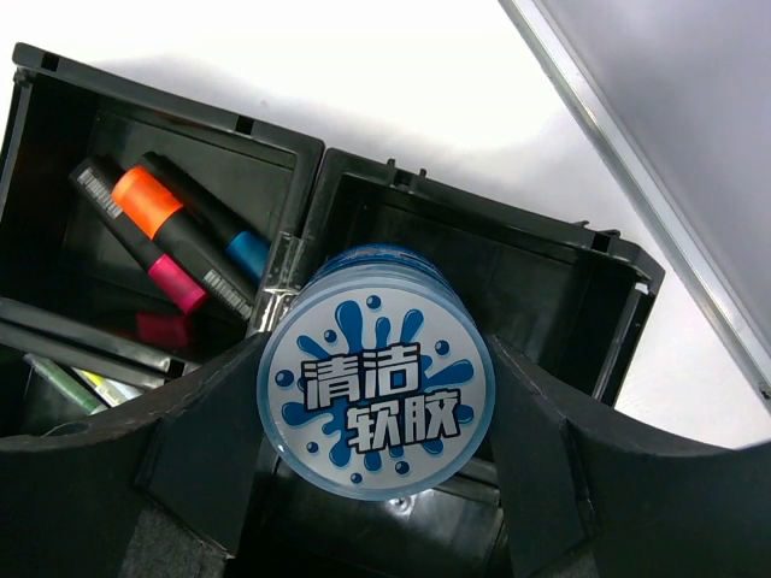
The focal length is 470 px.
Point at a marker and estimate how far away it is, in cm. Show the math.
Position in the image: (94, 175)
Opposite edges: (83, 161), (199, 306)
Size in pixels = sqrt((199 - 83)^2 + (306 - 161)^2) = 186 px
Real size ≈ 10.7 cm
Depth = focal length * real size / size in pixels = 470 * 10.7 / 186 = 27.0 cm
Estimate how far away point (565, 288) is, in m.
0.279
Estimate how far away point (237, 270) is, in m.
0.256
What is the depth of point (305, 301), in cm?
11.9
